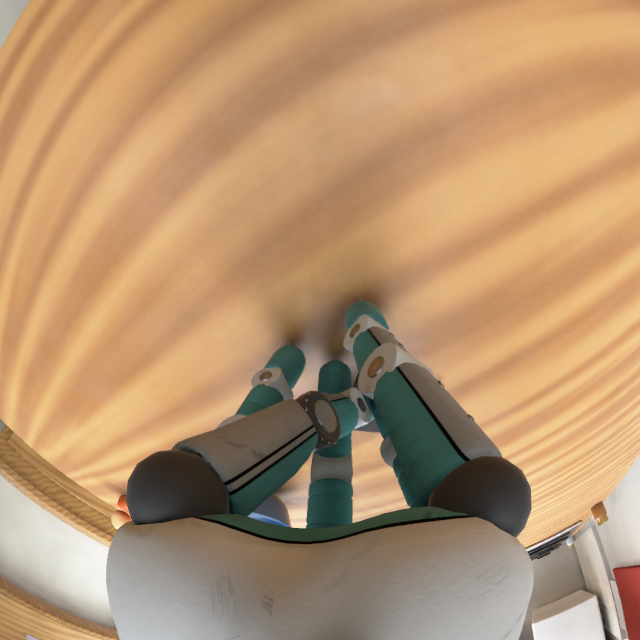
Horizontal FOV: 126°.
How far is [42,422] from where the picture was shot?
10.24 inches

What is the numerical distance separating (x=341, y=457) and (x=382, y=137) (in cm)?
14.0

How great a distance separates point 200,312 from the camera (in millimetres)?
155

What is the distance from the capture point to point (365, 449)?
22.4 cm

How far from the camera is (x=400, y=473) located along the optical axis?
0.092 metres

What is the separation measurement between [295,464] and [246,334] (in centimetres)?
10.9

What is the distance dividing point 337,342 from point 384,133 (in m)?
0.111

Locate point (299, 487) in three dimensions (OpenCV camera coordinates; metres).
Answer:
(-0.021, 0.175, 0.268)

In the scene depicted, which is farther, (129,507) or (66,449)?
(66,449)

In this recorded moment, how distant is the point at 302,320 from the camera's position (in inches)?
6.15

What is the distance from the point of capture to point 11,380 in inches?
8.54

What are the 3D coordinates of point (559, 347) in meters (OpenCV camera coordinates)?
(0.178, 0.020, 0.164)

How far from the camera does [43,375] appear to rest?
0.658 ft

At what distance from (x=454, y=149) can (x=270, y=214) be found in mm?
90

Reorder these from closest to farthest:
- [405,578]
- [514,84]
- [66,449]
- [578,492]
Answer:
[405,578] → [514,84] → [66,449] → [578,492]

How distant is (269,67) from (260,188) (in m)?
0.057

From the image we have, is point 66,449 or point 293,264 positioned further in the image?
point 66,449

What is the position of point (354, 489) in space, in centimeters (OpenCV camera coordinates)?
(3.6, 17.9, 26.9)

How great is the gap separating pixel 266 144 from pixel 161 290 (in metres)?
0.097

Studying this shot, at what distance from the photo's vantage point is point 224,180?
4.58 inches

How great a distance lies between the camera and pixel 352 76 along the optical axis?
91 mm

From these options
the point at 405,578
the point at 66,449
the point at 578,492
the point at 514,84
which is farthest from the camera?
the point at 578,492

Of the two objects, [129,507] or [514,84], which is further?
[514,84]
